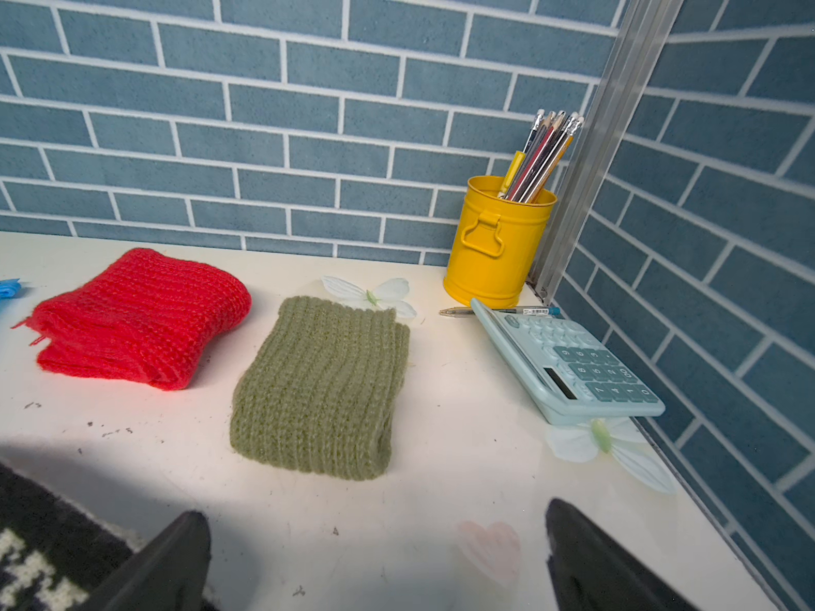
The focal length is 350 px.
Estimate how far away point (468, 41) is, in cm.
37.0
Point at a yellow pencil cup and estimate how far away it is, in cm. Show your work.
Pixel: (499, 231)
Endpoints: (456, 233), (534, 255)
Apparent span = sqrt((534 - 456)^2 + (255 - 233)^2) = 81 px
Physical span ≈ 8.6 cm
Distance = focal length * physical span / apparent span = 350 * 8.6 / 81 = 37.2 cm
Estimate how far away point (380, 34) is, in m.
0.363
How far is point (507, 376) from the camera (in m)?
0.322
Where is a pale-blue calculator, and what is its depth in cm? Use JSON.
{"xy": [578, 382], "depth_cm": 29.2}
